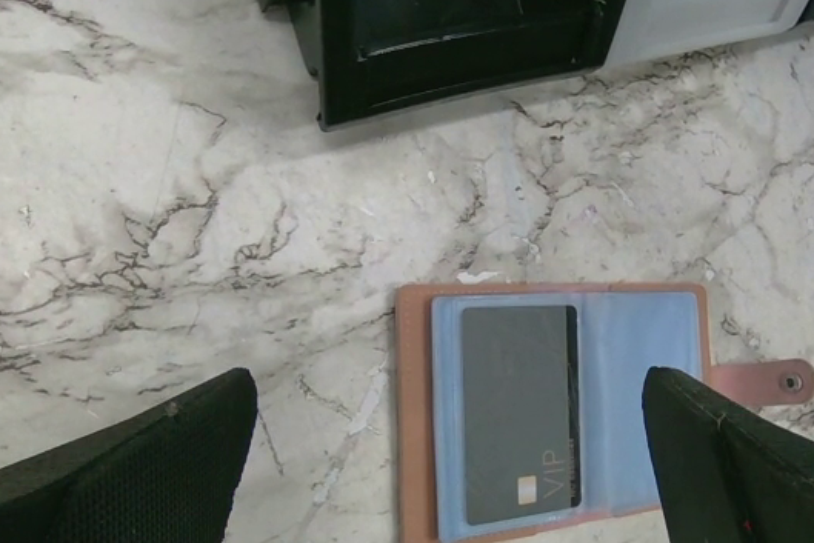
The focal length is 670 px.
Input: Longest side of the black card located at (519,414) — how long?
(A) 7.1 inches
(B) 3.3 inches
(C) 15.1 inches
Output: (B)
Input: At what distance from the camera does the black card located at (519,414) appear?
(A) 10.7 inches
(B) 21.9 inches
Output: (A)
